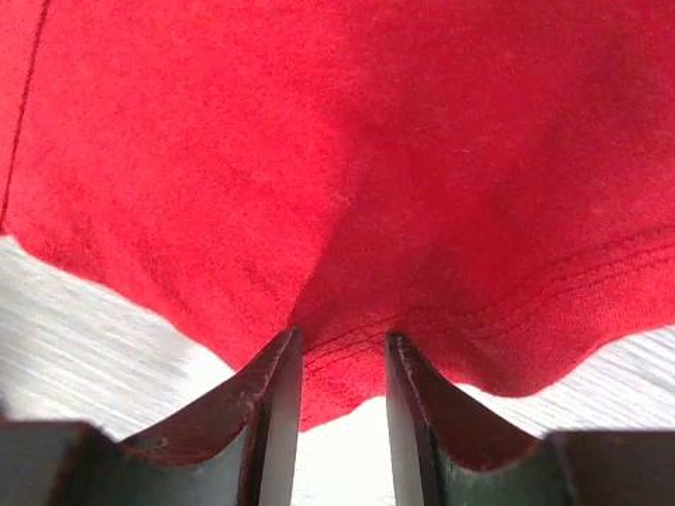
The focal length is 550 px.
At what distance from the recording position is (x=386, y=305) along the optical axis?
5.46 inches

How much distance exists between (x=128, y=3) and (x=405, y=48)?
0.057 metres

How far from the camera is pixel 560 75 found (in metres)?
0.102

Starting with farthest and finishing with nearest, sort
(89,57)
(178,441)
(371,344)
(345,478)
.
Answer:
(345,478)
(371,344)
(89,57)
(178,441)

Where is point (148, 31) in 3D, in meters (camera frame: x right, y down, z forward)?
(-0.039, -0.046, 0.117)

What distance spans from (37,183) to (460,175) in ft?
0.358

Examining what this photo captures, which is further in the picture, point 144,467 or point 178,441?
point 178,441

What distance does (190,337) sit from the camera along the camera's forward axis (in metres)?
0.163

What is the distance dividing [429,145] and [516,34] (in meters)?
0.027

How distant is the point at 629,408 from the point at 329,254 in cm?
9.0

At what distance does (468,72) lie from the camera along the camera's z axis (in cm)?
10.5

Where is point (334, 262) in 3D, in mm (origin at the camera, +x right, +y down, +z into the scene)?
(-1, 3, 136)

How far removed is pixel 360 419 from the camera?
174 mm

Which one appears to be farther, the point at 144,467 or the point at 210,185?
the point at 210,185

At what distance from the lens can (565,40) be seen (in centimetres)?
9.8

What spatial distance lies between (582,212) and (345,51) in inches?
2.29

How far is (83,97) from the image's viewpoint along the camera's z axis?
0.130 meters

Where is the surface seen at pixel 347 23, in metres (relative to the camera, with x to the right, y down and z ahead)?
(0.002, -0.043, 0.106)

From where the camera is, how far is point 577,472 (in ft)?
0.107

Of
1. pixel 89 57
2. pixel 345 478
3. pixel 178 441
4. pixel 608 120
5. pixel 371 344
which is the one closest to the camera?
pixel 178 441

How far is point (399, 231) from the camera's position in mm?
127

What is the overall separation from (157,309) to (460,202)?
0.092 meters

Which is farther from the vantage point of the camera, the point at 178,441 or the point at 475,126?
the point at 475,126
